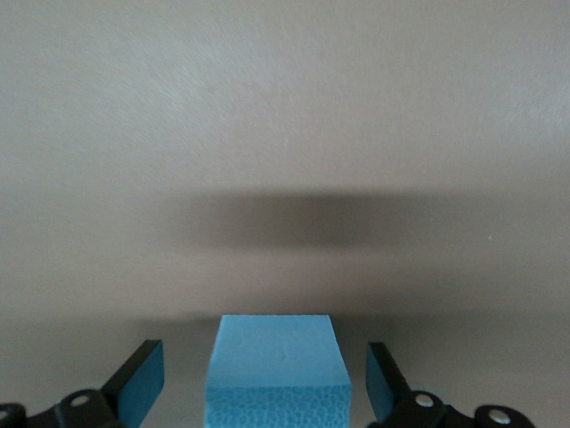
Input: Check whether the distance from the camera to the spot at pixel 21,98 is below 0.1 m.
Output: No
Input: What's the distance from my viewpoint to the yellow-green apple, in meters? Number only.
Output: Not in frame
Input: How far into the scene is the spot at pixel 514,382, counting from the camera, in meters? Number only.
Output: 0.208
